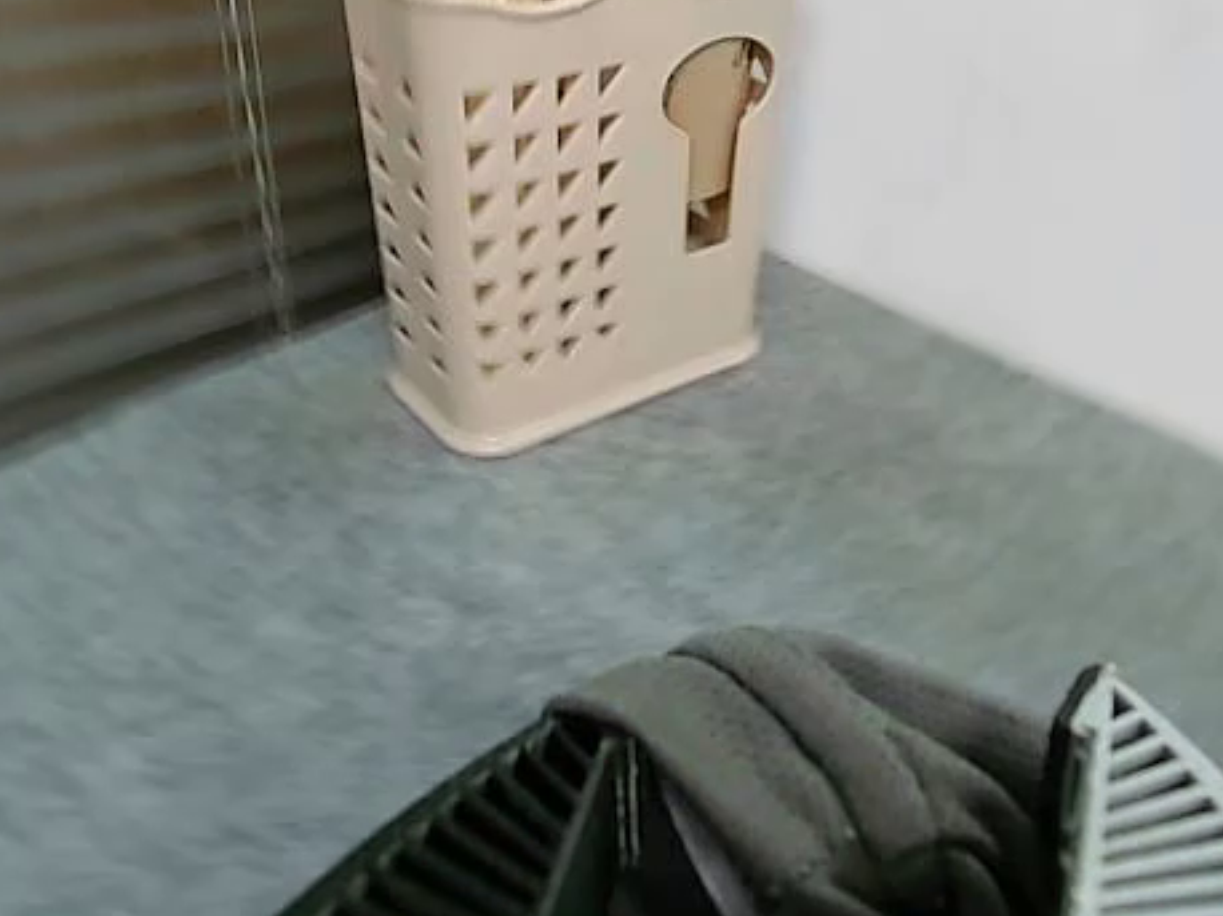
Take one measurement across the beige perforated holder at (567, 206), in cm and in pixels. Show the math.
True size ≈ 14.9 cm
Opposite edges: (553, 435), (561, 2)
Apparent size = √((561 − 553)² + (435 − 2)²) = 433 px
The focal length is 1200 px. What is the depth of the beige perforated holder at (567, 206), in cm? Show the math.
Depth = focal length × true size ÷ apparent size = 1200 × 14.9 ÷ 433 = 41.3 cm
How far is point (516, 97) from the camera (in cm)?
36.6
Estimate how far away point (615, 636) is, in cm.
36.9
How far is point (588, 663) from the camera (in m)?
0.359
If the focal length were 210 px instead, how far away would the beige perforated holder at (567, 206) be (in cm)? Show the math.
Depth = focal length × true size ÷ apparent size = 210 × 14.9 ÷ 433 = 7.2 cm
